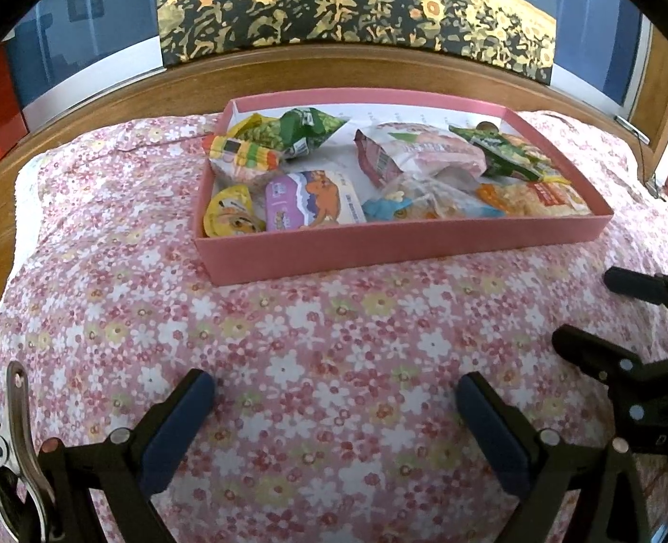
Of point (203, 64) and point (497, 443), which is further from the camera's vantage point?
point (203, 64)

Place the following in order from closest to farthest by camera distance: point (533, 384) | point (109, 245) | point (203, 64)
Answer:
point (533, 384) → point (109, 245) → point (203, 64)

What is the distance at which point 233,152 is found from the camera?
0.14m

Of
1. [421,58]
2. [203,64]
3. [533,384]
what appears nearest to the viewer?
[533,384]

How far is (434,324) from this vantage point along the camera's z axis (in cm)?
11.9

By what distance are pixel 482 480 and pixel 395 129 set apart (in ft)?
0.61

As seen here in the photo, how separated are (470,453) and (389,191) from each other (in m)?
0.12

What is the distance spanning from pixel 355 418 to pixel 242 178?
0.418 ft

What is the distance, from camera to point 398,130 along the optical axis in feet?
0.52

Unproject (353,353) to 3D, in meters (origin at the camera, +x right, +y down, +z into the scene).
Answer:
(0.008, 0.032, 0.111)

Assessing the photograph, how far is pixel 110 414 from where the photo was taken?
8.5 centimetres

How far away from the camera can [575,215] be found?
139 mm

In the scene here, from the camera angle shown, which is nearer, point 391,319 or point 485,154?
point 391,319

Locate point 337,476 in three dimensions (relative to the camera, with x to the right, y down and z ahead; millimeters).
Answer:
(1, 69, 81)

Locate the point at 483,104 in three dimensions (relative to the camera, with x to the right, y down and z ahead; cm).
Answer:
(15.6, -17.9, 24.2)

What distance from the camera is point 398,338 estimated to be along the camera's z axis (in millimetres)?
115

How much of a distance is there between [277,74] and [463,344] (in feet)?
0.83

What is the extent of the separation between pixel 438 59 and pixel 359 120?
0.398 feet

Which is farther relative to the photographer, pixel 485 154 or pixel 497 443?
pixel 485 154

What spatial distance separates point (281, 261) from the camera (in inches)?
4.89

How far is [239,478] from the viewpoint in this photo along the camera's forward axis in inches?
3.09

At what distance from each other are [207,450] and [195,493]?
1.8cm

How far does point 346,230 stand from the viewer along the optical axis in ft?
0.38
